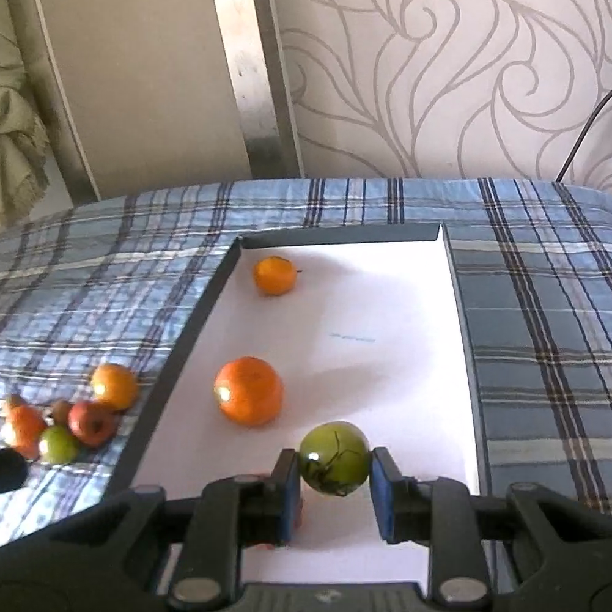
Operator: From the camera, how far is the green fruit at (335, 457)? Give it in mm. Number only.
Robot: 136
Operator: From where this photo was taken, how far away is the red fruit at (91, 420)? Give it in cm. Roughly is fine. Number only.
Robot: 27
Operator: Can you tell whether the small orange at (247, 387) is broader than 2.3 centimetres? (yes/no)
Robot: yes
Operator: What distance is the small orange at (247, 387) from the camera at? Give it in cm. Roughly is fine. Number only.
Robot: 25
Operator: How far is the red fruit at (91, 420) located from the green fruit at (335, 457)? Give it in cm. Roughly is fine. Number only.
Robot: 21
